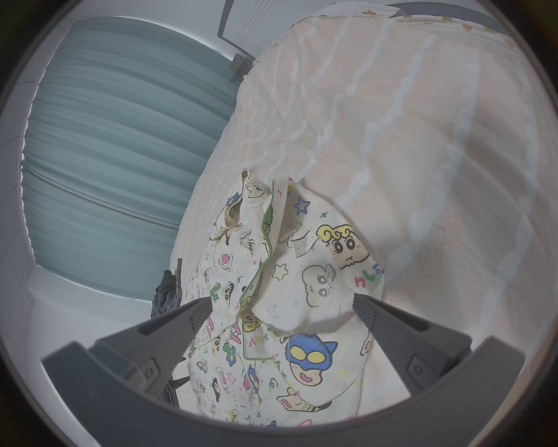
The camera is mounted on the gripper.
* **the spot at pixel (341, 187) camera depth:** 15.0 centimeters
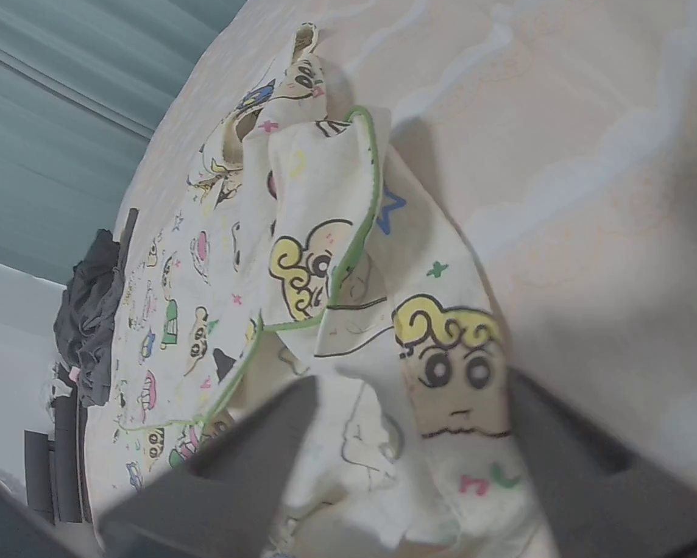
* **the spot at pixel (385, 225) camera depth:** 10.7 centimeters
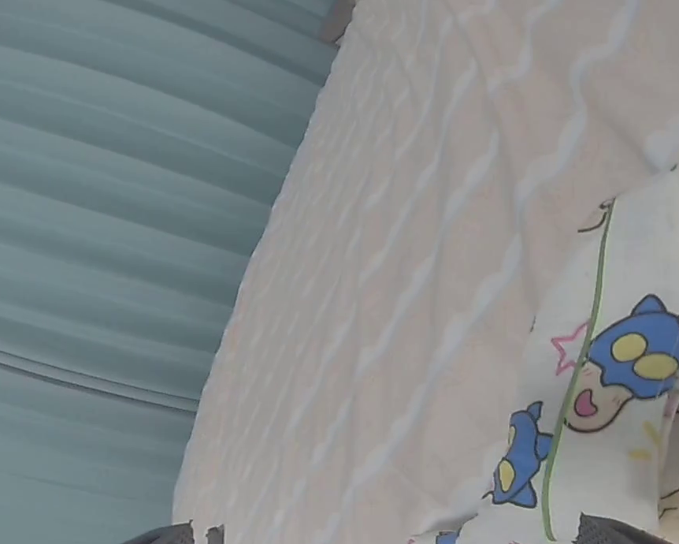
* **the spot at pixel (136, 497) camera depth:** 156.5 centimeters
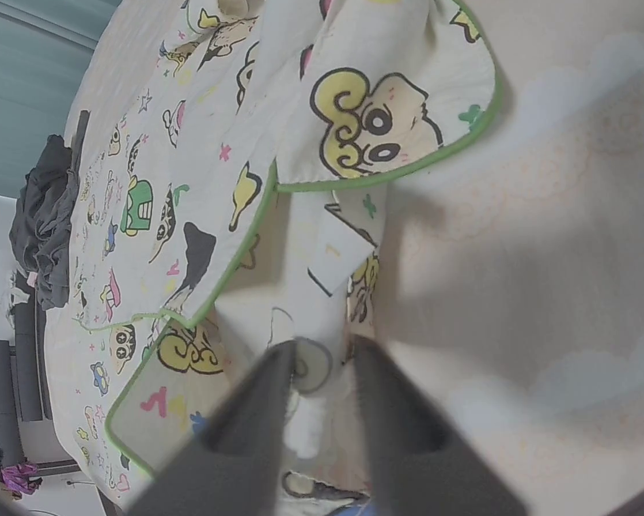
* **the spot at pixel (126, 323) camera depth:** 22.6 centimeters
